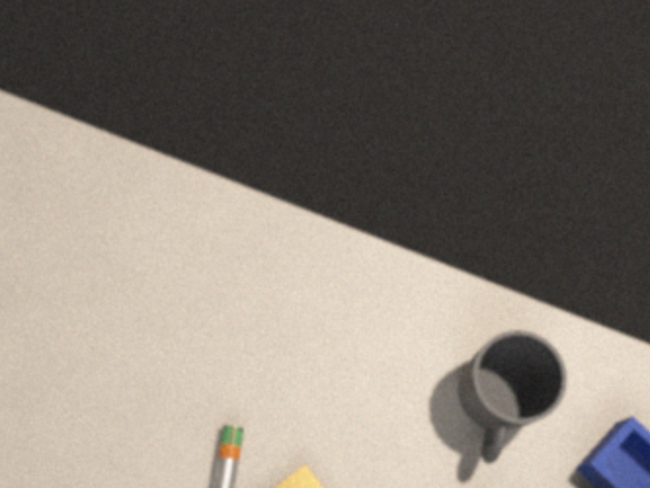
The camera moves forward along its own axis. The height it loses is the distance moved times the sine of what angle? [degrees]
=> 74°
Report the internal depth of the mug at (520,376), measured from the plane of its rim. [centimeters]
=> 10 centimeters
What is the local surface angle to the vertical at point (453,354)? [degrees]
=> 90°
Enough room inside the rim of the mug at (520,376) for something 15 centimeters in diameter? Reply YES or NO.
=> NO
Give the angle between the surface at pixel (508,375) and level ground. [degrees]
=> 1°
